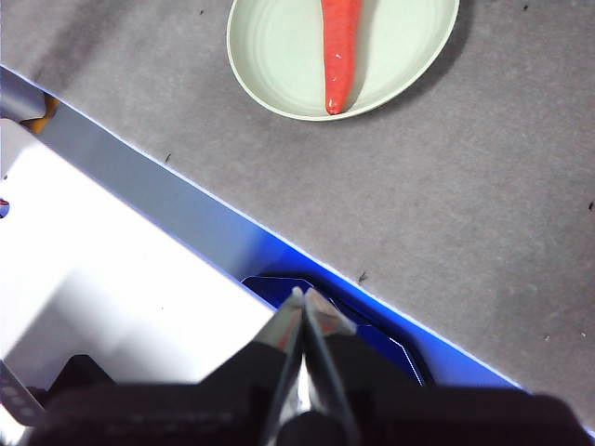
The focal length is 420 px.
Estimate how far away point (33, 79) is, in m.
0.484
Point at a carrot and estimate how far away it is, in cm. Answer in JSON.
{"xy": [344, 34], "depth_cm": 33.9}
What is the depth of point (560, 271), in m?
0.281
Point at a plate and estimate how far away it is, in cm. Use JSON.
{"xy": [273, 34], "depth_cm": 39.8}
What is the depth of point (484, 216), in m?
0.303
